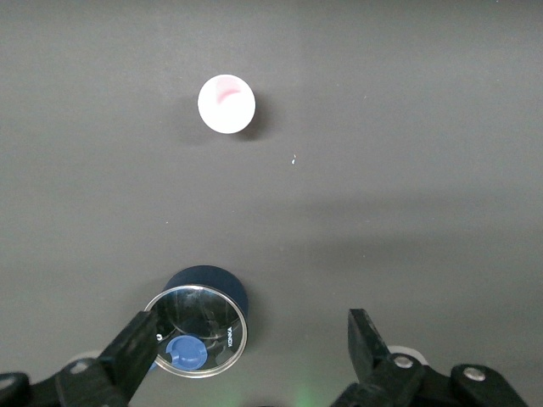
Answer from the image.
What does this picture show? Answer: A wrist camera looks down at a plain grey surface with a small round white object and a dark blue container with a clear, round top, with black gripper fingers at the bottom edge.
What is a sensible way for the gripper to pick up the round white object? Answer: Grasp it gently by its sides
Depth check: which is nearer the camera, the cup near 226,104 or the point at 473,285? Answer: The cup near 226,104
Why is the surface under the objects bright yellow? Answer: The surface isn't yellow; it is grey.
